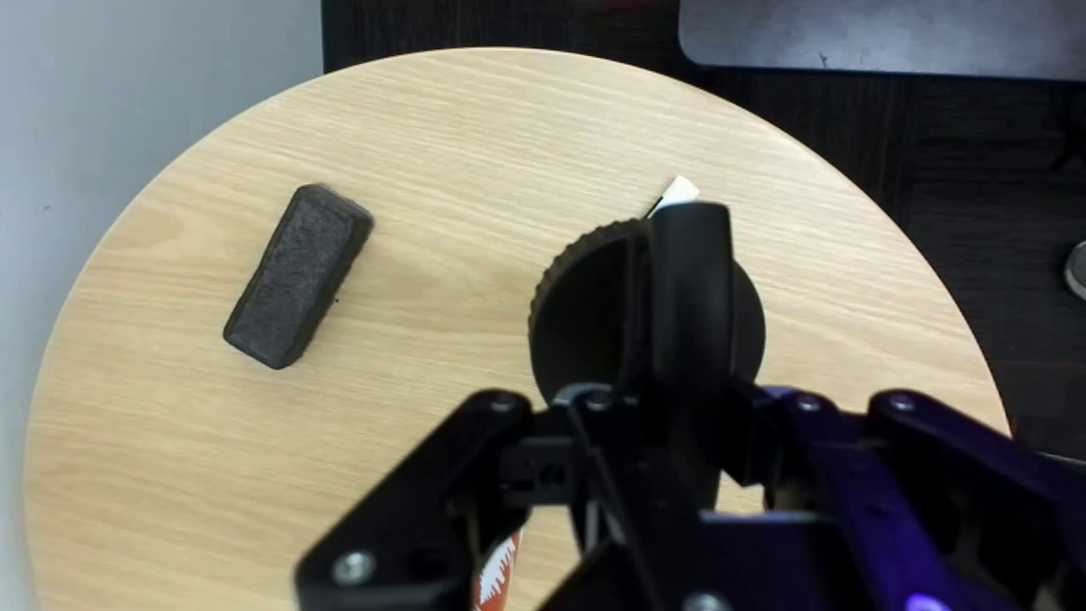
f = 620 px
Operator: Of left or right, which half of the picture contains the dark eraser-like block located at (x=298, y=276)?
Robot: left
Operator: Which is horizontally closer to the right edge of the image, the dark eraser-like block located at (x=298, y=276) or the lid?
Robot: the lid
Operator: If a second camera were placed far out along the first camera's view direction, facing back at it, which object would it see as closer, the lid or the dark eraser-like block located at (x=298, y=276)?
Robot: the dark eraser-like block
